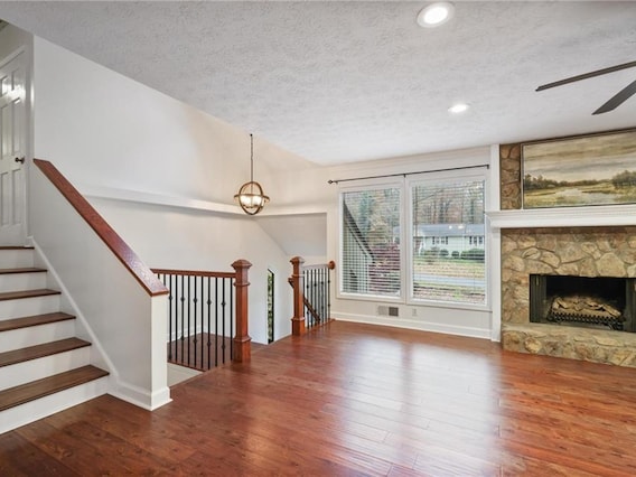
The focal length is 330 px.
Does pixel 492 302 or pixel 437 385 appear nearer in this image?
pixel 437 385

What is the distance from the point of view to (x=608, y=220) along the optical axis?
3.70 m

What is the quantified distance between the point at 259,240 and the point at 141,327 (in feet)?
15.2

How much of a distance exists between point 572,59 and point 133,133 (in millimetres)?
4839

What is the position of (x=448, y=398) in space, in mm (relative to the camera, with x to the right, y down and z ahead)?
(1058, 1299, 2728)

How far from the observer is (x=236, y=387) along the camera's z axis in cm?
281

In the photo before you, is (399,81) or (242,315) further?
(242,315)

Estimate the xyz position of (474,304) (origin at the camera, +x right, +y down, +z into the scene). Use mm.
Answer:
(2082, 875, 4495)

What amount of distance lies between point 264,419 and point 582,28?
319 cm

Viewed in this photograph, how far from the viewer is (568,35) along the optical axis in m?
2.05

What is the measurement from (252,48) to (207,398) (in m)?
2.60

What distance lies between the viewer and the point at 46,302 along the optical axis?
110 inches

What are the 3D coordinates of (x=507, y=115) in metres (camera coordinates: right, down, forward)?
(1.88, -1.22, 3.36)

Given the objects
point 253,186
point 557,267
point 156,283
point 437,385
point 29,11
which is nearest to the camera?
point 29,11

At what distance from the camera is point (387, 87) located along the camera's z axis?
8.85 ft

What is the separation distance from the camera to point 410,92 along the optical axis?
2790 millimetres

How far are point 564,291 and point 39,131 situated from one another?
20.9 feet

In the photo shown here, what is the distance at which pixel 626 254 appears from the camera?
3.83 metres

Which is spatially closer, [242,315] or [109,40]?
[109,40]

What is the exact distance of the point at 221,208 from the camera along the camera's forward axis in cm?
575

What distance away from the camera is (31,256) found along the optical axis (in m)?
3.15

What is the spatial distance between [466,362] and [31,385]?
385 centimetres

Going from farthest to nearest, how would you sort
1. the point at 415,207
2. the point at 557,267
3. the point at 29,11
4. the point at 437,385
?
the point at 415,207
the point at 557,267
the point at 437,385
the point at 29,11
